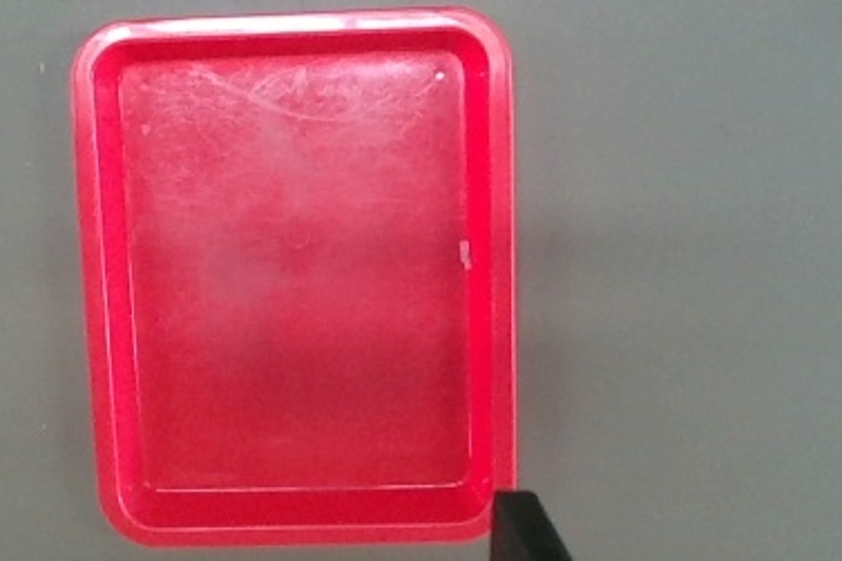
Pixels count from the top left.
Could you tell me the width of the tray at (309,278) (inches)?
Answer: roughly 10.5 inches
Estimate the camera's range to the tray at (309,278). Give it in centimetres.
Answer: roughly 55.9 centimetres
